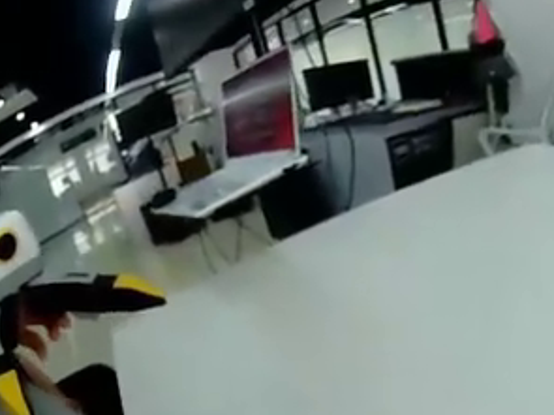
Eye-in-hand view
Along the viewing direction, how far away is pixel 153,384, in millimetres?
About 421 mm from the camera.

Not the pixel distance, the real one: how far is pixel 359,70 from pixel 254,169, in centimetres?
The distance is about 224.7 cm.

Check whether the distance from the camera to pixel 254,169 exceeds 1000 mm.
No.

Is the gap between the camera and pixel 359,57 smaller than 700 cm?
Yes.

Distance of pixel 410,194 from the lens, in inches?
31.1 in.

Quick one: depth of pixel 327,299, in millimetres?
It's about 479 mm away.

